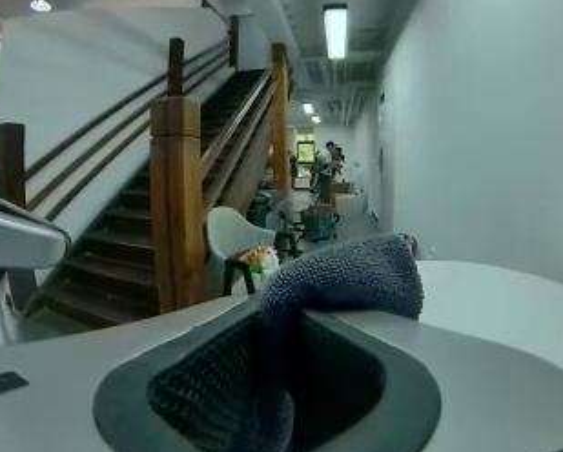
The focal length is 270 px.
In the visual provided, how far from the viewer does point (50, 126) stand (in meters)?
1.646

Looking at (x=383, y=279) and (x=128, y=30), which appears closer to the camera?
(x=383, y=279)

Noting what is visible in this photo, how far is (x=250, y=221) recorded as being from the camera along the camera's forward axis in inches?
94.70

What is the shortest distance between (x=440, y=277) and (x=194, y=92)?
3.818 meters

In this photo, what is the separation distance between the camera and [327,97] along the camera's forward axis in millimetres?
4098

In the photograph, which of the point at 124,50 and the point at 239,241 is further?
the point at 124,50

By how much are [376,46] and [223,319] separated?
12.483 feet

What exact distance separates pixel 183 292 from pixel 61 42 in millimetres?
2255

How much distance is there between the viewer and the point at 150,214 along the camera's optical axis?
2.133 meters

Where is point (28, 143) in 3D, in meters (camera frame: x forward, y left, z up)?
(1.491, 1.843, 0.500)

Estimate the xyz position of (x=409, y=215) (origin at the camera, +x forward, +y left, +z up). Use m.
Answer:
(2.289, -1.109, 0.058)

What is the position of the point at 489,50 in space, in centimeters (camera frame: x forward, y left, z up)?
(77.3, -83.0, 63.9)

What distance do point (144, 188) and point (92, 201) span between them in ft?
1.628

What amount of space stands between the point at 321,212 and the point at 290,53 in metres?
2.091

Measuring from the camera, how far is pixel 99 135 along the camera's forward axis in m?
2.119

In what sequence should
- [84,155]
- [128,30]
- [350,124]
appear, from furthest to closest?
[350,124]
[128,30]
[84,155]

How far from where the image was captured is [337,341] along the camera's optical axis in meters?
0.084

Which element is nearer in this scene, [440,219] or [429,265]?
[429,265]

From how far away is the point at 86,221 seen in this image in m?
2.071

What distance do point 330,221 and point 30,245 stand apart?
3.473 meters

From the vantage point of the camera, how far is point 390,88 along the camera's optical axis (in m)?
2.715

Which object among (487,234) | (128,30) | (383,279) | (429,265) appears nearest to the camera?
(383,279)

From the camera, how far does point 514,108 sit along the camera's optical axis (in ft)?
2.314
